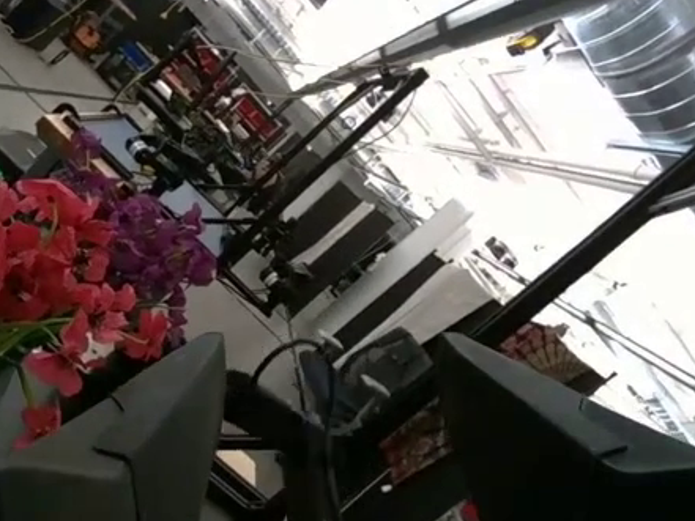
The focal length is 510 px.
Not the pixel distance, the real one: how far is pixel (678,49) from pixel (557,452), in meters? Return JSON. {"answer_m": 2.739}
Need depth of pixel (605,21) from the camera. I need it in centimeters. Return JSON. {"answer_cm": 231.3}
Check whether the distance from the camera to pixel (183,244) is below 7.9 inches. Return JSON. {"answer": false}
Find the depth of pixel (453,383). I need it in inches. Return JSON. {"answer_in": 3.8}
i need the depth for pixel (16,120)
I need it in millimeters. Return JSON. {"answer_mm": 3413}
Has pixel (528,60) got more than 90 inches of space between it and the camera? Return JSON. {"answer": true}
